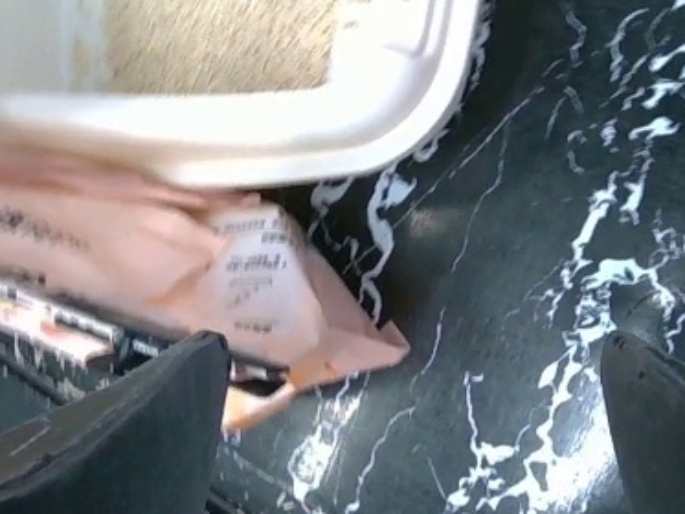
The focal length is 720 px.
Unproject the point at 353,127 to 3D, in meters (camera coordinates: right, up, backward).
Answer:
(0.006, 0.060, -0.337)

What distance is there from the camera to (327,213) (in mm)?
452

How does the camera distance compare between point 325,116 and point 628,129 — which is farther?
point 628,129

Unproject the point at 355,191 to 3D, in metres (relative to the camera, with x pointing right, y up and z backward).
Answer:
(0.009, 0.040, -0.444)

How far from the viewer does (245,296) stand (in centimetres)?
36.2

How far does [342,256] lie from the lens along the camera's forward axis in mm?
447

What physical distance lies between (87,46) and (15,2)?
0.052m

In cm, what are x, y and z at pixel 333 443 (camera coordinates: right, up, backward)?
(-0.5, -11.4, -44.5)

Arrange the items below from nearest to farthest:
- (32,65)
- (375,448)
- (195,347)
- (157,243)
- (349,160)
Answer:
(195,347)
(349,160)
(157,243)
(375,448)
(32,65)

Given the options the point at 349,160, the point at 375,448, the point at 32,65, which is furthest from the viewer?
the point at 32,65

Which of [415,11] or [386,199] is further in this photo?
[386,199]

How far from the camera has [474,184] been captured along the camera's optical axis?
40.9 cm

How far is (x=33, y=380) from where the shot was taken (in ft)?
1.869

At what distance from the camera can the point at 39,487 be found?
7.9cm

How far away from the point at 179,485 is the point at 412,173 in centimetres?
32.5

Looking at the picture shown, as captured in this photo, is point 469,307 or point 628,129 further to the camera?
point 469,307

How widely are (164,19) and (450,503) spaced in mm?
364

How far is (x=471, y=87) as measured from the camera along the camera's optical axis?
16.20 inches

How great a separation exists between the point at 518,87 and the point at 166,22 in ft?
0.808

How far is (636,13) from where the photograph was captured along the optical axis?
0.370 metres

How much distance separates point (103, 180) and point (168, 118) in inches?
2.68

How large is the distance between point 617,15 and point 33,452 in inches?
14.69

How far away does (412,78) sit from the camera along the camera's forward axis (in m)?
0.326
